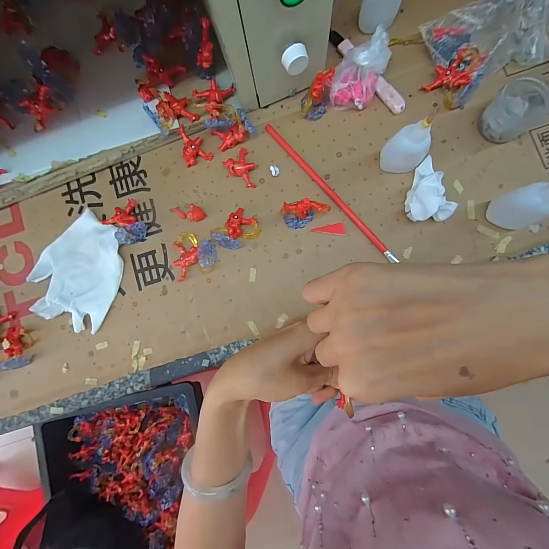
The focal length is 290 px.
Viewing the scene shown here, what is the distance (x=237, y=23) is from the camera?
10.02 inches

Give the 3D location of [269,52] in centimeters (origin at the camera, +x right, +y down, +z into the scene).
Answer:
(-0.5, -22.8, 30.0)

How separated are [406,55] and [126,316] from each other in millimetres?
479

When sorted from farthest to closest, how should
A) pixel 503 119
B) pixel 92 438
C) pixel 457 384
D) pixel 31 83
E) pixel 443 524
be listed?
1. pixel 92 438
2. pixel 31 83
3. pixel 503 119
4. pixel 443 524
5. pixel 457 384

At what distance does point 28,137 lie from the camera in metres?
0.374

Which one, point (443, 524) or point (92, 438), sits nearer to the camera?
point (443, 524)

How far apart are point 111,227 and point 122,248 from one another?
0.030 m

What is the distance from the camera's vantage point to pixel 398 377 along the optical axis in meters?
0.135

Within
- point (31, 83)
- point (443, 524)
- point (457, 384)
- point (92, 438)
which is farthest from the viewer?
point (92, 438)

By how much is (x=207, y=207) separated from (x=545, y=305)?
333mm

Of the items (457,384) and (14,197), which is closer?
(457,384)

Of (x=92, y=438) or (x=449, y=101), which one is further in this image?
(x=92, y=438)

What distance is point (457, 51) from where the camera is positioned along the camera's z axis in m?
0.340

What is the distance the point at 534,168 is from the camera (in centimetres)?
34.1

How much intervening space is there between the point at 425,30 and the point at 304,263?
12.49 inches

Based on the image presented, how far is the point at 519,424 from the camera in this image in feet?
4.431

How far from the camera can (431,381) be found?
13.2cm

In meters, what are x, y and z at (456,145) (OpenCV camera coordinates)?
(0.219, -0.155, 0.351)

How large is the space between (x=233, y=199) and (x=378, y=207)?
0.178 meters

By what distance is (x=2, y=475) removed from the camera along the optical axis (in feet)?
3.911

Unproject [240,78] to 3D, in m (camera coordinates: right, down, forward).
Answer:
(-0.036, -0.212, 0.316)

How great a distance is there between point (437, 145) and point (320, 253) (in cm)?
19.4

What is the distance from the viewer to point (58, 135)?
370 millimetres
